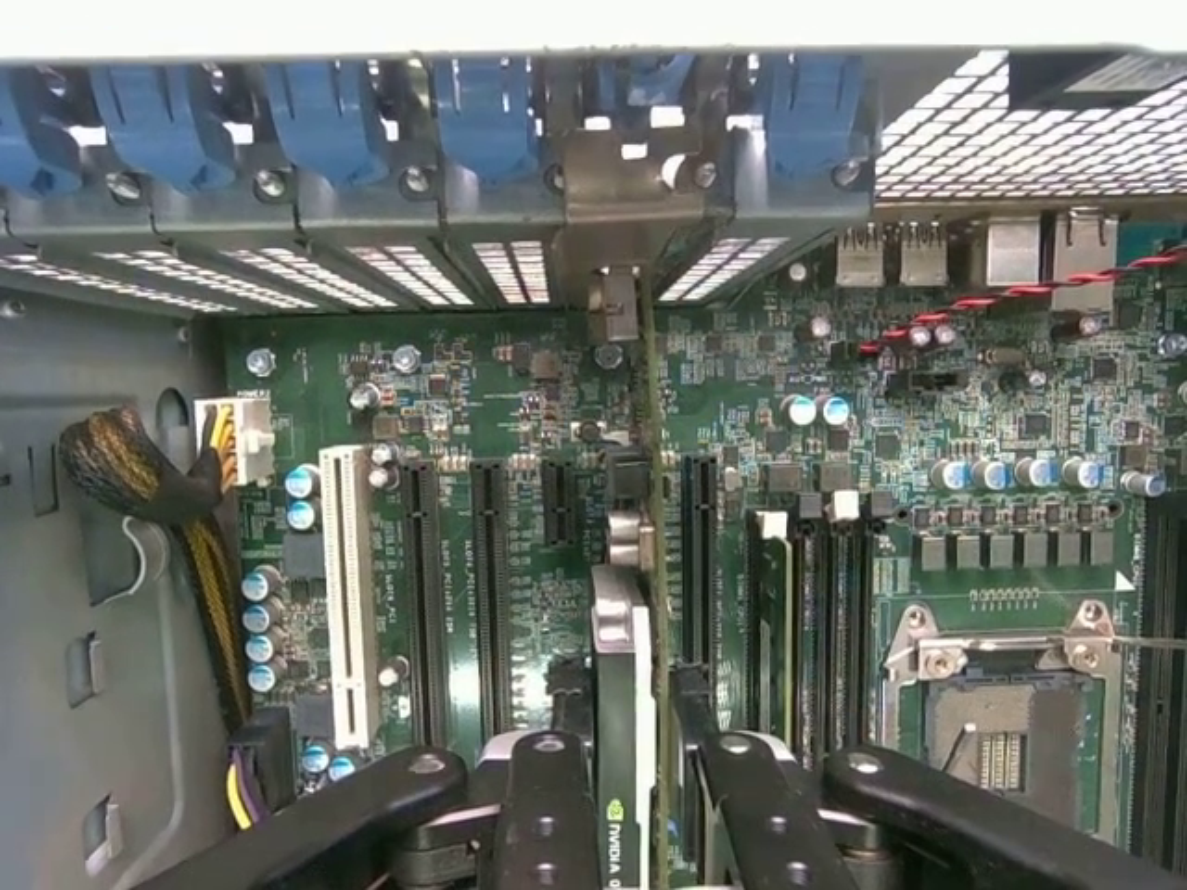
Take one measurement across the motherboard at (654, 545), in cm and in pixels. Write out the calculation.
True size ≈ 27.5 cm
Edges: (242, 535), (1144, 559)
Apparent size = √((1144 − 242)² + (559 − 535)²) = 902 px
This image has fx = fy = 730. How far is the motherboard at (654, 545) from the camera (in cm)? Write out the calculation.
Depth = focal length × true size ÷ apparent size = 730 × 27.5 ÷ 902 = 22.3 cm
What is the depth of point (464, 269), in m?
0.142
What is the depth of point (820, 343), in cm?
21.5
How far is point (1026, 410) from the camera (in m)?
0.219
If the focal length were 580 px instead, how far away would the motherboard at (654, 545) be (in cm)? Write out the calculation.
Depth = focal length × true size ÷ apparent size = 580 × 27.5 ÷ 902 = 17.7 cm
